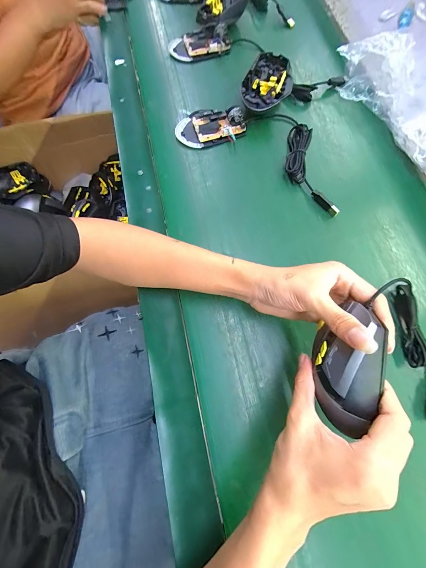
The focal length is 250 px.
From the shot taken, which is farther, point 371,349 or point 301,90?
point 301,90

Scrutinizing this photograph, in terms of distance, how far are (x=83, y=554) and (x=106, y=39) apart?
801mm

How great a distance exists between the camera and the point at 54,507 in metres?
0.261

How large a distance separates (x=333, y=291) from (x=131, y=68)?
51.5 cm

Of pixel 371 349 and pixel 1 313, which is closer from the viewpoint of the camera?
pixel 371 349

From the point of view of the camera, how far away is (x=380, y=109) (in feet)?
1.363

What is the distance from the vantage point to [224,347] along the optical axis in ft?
1.021

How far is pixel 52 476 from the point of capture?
0.271 meters

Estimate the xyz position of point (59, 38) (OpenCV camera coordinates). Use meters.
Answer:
(-0.349, -0.558, 0.573)

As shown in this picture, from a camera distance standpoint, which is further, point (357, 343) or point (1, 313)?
point (1, 313)

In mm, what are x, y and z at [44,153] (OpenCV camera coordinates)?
(-432, -335, 648)

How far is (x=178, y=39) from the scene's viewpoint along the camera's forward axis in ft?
1.511

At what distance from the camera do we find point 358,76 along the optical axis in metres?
0.436

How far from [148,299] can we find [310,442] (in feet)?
0.740

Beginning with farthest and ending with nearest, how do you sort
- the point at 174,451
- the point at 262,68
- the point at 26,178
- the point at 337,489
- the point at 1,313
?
the point at 26,178
the point at 1,313
the point at 262,68
the point at 174,451
the point at 337,489

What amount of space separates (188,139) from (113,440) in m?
0.462

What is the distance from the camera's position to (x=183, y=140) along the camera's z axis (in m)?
0.399

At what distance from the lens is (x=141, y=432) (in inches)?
14.88

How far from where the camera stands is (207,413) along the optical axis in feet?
0.954

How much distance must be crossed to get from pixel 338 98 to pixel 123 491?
26.98 inches

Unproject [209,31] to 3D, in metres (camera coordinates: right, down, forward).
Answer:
(-0.005, -0.452, 0.451)

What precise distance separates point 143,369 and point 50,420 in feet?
0.459

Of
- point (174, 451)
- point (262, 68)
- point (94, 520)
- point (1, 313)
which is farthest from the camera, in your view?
point (1, 313)
